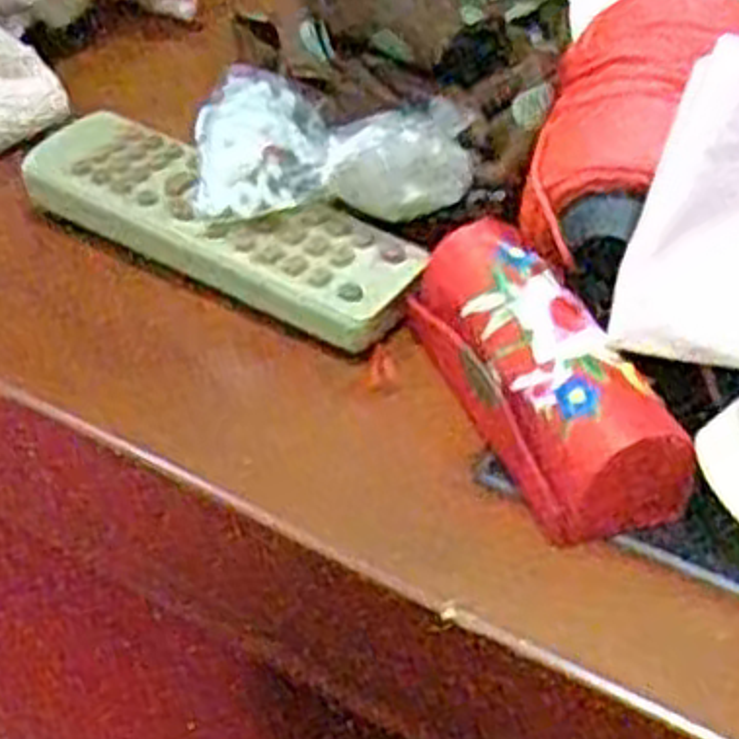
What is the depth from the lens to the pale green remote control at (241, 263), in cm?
37.2
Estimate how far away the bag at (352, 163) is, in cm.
36.4
